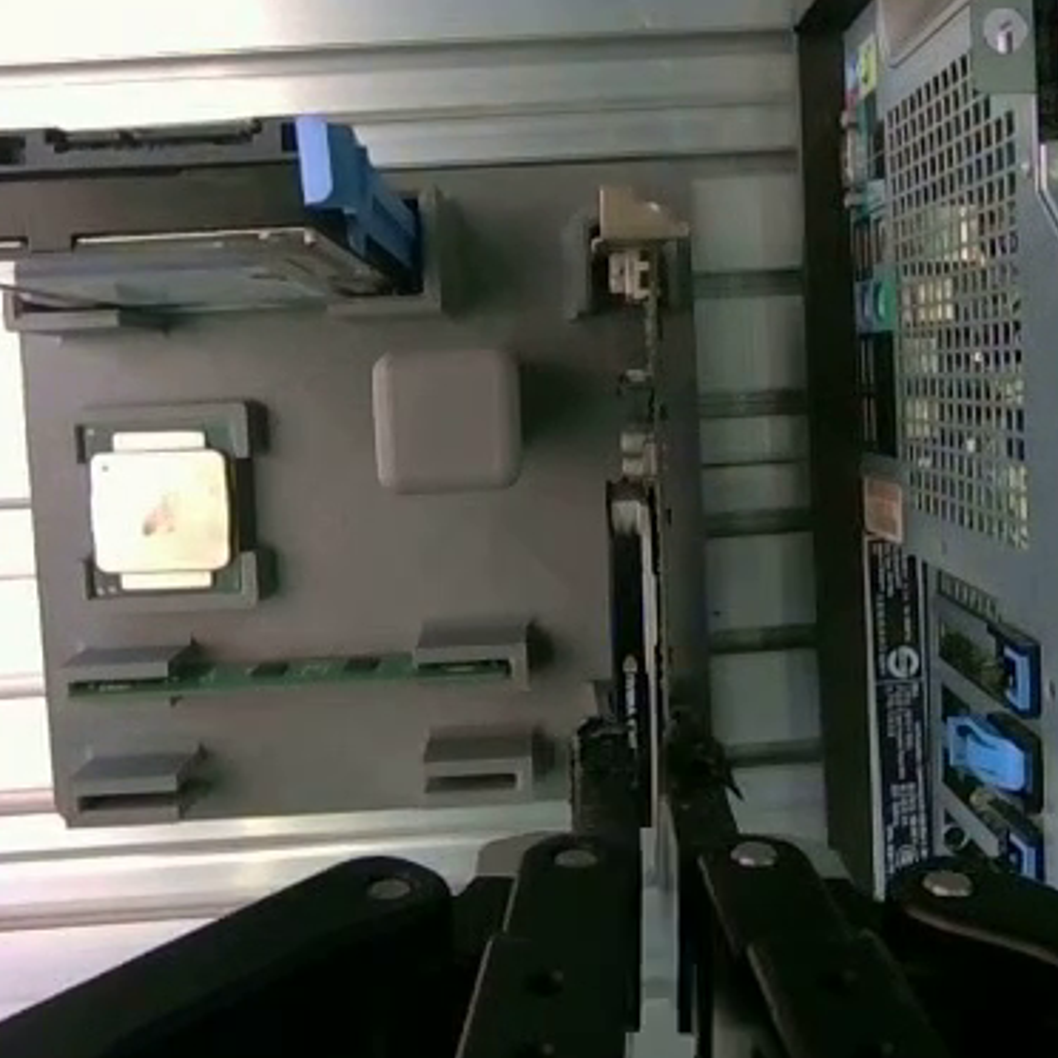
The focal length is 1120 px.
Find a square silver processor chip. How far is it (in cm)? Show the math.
Position in the image: (160, 510)
Endpoints: (92, 520), (231, 515)
Size in pixels = √((231 - 92)² + (520 - 515)²) = 139 px
Actual size ≈ 4.3 cm
Distance from the camera = focal length · actual size / size in pixels = 1120 · 4.3 / 139 = 34.6 cm
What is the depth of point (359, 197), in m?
0.219
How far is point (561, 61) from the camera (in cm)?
36.6
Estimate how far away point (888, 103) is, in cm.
31.2
